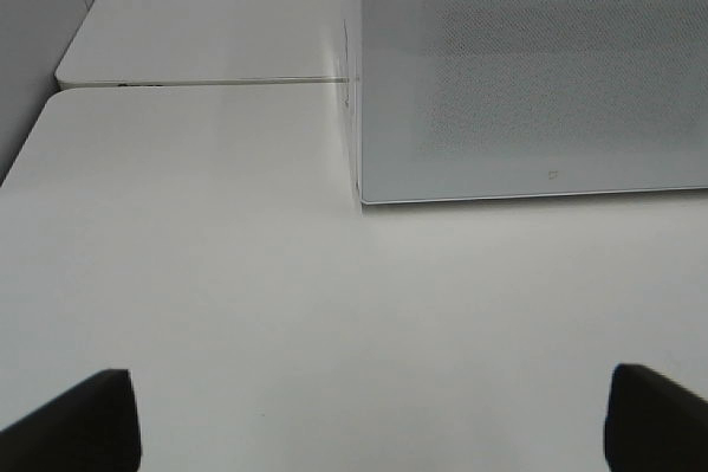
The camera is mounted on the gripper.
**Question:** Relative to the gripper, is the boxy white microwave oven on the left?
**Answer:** No.

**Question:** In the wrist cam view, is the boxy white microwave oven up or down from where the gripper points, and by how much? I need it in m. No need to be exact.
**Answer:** 0.03 up

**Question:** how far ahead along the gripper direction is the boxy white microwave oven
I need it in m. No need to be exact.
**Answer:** 0.34

